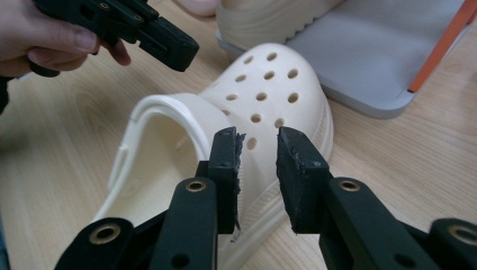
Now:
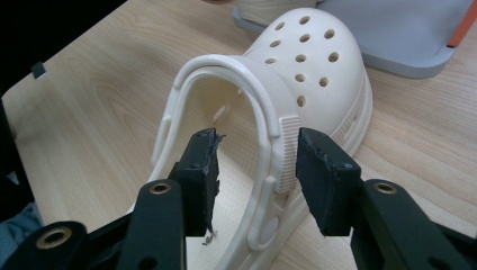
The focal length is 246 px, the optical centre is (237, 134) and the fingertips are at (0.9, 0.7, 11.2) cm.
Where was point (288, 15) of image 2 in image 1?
[258, 49]
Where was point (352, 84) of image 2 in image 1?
[307, 128]
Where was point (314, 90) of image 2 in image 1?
[267, 132]
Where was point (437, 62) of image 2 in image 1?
[397, 105]
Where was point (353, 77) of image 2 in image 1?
[310, 120]
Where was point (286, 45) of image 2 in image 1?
[250, 81]
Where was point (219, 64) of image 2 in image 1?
[169, 107]
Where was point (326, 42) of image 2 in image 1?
[289, 81]
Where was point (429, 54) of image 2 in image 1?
[390, 97]
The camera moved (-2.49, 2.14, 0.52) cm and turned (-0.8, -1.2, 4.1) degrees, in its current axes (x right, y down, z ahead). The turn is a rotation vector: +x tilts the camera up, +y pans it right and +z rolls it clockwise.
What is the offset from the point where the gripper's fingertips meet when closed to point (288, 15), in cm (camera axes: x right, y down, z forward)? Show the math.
Match in image 1: (258, 49)
Lens distortion: small
Without the rotation = (258, 49) rotated by (0.8, 1.2, -4.1) degrees = (257, 44)
Parallax in x = 257 - 288 = -31 px
Pixels from centre = 257 - 237 = 20 px
Depth = (focal length * move right - pixels from centre * move ahead) / parallax = (246 * (-2.49) - 20 * 0.52) / (-31) = (-612.54 - 10.4) / (-31) = -622.94 / (-31) = 20.1 cm
Right of the camera ≈ 4.2 cm
Down from the camera ≈ -9.9 cm
Offset = (right, down, depth) - fingertips = (4.2, -9.9, 20.1) - (0.9, 0.7, 11.2) = (3.3, -10.6, 8.9) cm
Would closing now pinch that exact spot? no
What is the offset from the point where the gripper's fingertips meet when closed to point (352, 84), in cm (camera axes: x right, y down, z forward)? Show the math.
Match in image 1: (307, 128)
Lens distortion: small
Without the rotation = (307, 128) rotated by (0.8, 1.2, -4.1) degrees = (312, 119)
Parallax in x = 312 - 352 = -40 px
Pixels from centre = 312 - 237 = 75 px
Depth = (focal length * move right - pixels from centre * move ahead) / parallax = (246 * (-2.49) - 75 * 0.52) / (-40) = (-612.54 - 39) / (-40) = -651.54 / (-40) = 16.3 cm
Right of the camera = (x - centre x) * depth / focal length = (352 - 237) * 16.3 / 246 = 7.6 cm
Down from the camera = (y - centre y) * depth / focal length = (84 - 134) * 16.3 / 246 = -3.3 cm
Offset = (right, down, depth) - fingertips = (7.6, -3.3, 16.3) - (0.9, 0.7, 11.2) = (6.7, -4.0, 5.1) cm
Would closing now pinch that exact spot? no
